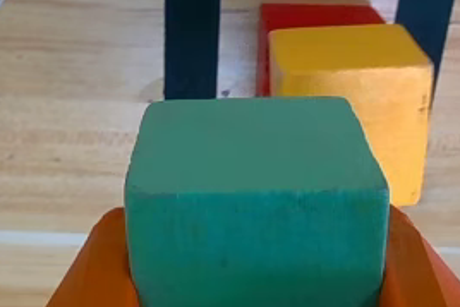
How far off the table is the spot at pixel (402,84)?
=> roughly 80 millimeters
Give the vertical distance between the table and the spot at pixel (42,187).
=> roughly 0 millimeters
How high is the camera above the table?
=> roughly 240 millimeters
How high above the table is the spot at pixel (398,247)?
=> roughly 141 millimeters
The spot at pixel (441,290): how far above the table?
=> roughly 155 millimeters
